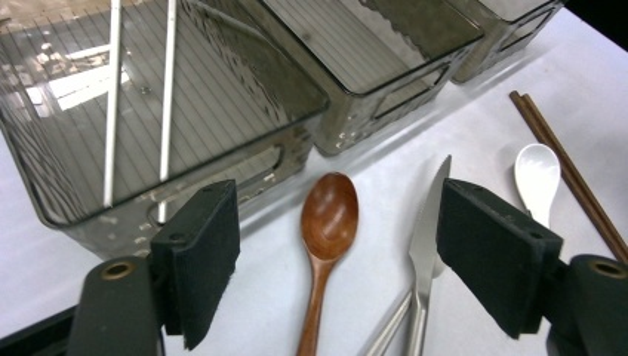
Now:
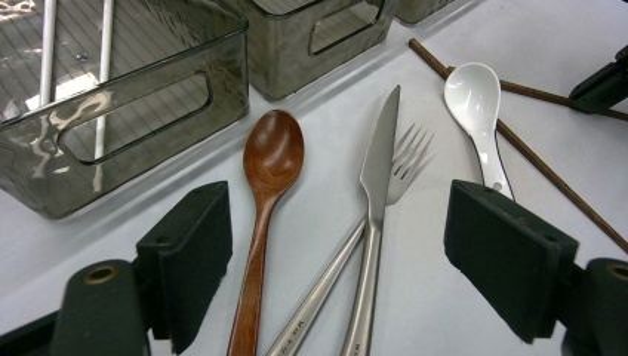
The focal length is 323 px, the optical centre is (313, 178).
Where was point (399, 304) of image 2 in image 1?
out of view
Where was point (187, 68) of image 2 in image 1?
[268, 144]
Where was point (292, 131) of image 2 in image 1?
[349, 199]
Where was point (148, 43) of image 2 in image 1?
[209, 80]
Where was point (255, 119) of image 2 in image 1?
[310, 175]
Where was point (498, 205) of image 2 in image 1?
on the gripper
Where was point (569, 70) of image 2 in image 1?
[608, 146]
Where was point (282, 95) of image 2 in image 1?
[337, 152]
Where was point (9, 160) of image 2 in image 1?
[105, 232]
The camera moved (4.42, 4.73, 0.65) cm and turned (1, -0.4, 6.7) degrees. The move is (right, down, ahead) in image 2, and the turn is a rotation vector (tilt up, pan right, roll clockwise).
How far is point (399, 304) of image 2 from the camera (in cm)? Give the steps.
Match in image 1: out of view, so can't triangulate
Estimated depth ≈ 19.2 cm
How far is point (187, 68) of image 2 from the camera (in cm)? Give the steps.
Match in image 1: (268, 144)
Lens distortion: small
Corrected for the turn = (268, 144) rotated by (-1, 0.4, -6.7) degrees = (267, 155)
Disparity in y = 155 - 68 = 87 px
Pixels from centre = 155 - 178 = -23 px
Depth = (focal length * move down - pixels from centre * move ahead) / disparity = (323 * 4.73 - (-23) * 0.65) / 87 = (1527.79 - (-14.95)) / 87 = 1542.74 / 87 = 17.7 cm
